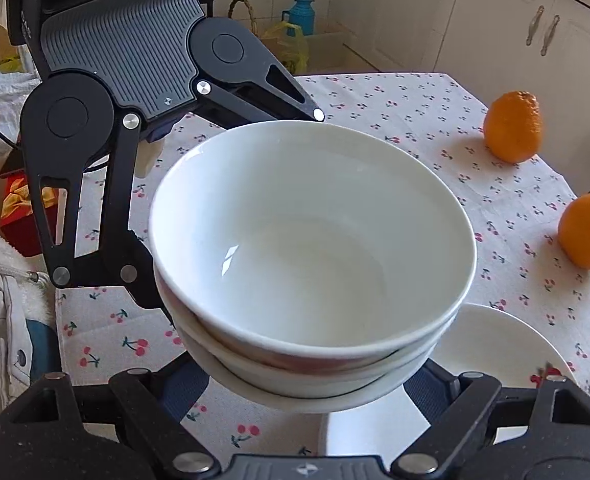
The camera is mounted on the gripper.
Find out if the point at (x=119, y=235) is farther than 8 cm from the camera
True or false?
True
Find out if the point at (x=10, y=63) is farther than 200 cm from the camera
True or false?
False
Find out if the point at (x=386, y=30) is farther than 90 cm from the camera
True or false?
True
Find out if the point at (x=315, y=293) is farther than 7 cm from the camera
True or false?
True
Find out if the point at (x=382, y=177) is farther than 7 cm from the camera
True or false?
True
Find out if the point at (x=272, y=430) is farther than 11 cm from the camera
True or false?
True
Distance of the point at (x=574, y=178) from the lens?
About 88.1 cm
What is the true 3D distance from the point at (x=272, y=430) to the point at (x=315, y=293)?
About 12.2 cm
